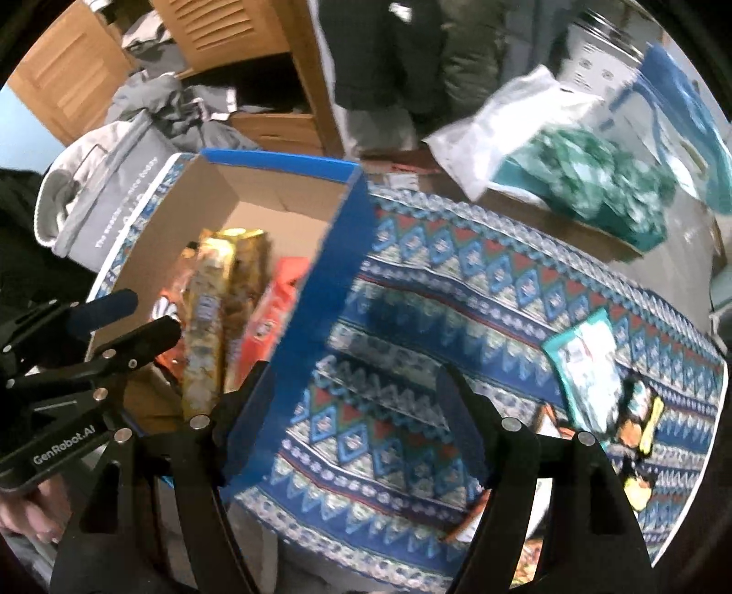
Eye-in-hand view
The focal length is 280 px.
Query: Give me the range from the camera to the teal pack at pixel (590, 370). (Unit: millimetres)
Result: 206mm
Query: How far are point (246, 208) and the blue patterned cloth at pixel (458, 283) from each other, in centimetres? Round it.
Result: 30cm
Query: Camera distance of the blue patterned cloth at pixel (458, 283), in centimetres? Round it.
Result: 26cm
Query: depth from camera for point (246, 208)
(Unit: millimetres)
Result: 373mm
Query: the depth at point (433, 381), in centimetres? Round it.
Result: 25cm
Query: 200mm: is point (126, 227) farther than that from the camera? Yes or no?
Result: yes
